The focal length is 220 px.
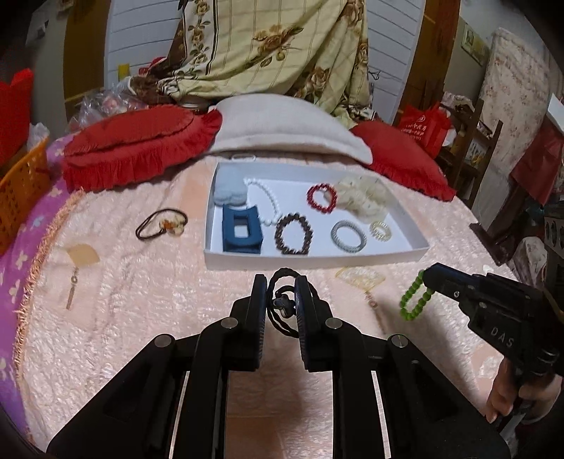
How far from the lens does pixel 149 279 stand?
21.4cm

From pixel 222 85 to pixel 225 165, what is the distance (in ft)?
2.12

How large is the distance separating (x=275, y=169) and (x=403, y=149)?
1.388 ft

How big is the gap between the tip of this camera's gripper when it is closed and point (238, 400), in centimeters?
12.0

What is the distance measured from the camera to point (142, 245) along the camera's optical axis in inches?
9.65

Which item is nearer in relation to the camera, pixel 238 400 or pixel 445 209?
pixel 238 400

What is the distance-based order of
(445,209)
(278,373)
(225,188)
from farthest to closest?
(445,209), (225,188), (278,373)

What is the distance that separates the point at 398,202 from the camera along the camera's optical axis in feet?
1.24

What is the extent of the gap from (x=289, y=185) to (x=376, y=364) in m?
0.36

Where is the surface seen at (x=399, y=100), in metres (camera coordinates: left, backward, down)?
(-0.786, -1.074, -0.857)

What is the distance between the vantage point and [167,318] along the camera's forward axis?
0.618 feet

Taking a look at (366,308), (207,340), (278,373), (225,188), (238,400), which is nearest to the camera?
(207,340)

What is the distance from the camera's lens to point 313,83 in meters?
0.82

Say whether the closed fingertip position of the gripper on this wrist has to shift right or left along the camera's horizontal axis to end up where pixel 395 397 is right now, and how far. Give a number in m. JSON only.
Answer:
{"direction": "right", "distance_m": 0.037}

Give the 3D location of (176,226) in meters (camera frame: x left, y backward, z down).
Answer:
(0.140, -0.271, -0.006)

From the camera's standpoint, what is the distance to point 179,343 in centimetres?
6.8

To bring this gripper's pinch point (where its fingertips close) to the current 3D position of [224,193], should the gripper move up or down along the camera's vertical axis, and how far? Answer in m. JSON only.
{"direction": "up", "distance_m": 0.089}

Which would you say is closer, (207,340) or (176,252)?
(207,340)

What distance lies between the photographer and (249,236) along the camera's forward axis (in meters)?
0.26

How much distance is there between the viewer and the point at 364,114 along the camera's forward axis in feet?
3.21

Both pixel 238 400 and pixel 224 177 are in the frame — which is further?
pixel 224 177

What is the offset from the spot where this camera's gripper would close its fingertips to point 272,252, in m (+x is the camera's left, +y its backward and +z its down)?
(0.008, -0.144, -0.007)

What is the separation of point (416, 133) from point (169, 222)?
134.4 centimetres

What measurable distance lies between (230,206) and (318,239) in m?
0.14

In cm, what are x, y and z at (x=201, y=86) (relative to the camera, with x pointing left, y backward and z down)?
(30.4, -67.1, -56.3)

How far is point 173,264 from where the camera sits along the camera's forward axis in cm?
23.6

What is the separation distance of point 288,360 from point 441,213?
529mm
